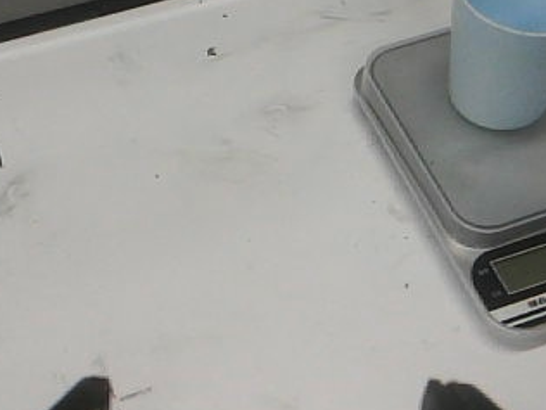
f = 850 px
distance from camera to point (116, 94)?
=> 550 mm.
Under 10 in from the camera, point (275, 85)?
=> No.
